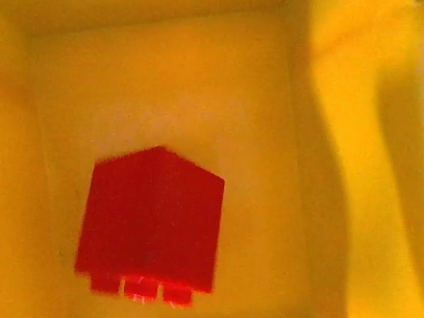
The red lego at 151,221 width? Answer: 1.7 in.
